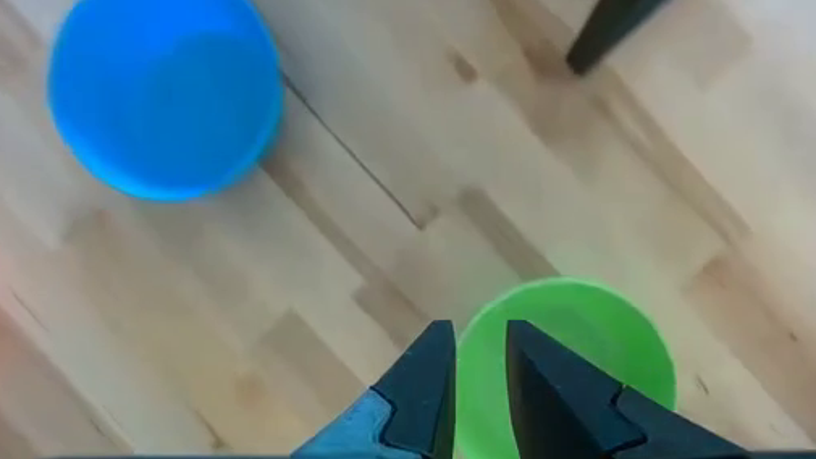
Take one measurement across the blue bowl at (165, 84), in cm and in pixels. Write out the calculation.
Actual size ≈ 12.1 cm
Edge pixels: (47, 85), (281, 85)
Size in pixels = 281 - 47 = 234 px
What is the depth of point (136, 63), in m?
0.30
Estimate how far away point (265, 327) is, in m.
0.32
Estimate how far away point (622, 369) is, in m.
0.29
